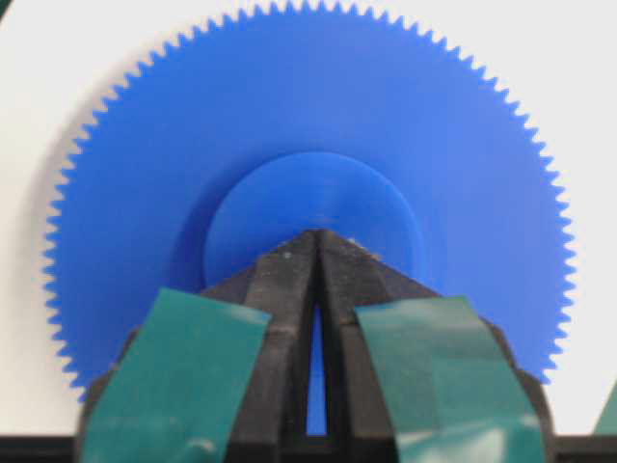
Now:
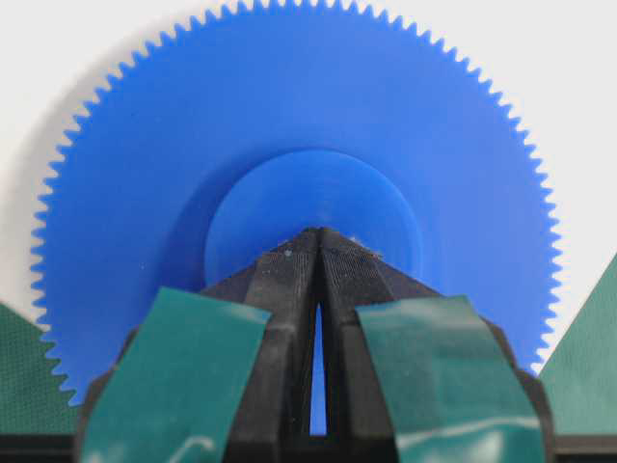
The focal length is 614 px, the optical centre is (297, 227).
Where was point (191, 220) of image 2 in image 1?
hidden
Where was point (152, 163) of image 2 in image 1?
hidden
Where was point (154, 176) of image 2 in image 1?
hidden
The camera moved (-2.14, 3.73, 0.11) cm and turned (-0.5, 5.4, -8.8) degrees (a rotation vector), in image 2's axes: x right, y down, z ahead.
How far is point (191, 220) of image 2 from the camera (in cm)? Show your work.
Same point in image 1: hidden, so can't triangulate
Estimated depth: about 15.4 cm
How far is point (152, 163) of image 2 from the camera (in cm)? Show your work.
Same point in image 1: hidden, so can't triangulate
Estimated depth: about 15.2 cm
